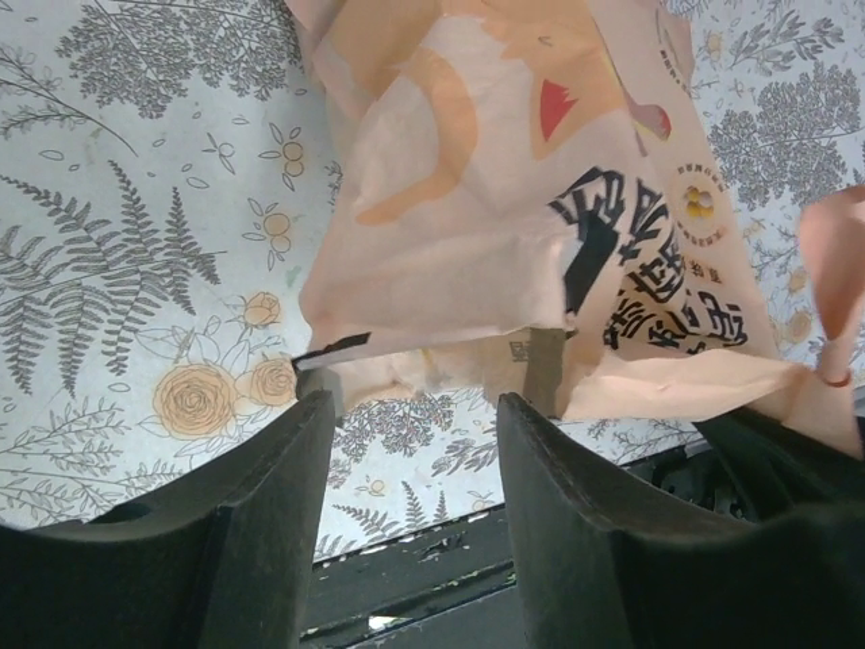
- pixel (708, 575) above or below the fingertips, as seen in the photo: below
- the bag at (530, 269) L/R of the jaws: right
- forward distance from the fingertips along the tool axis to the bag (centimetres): 2.1
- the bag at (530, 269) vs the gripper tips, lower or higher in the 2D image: higher
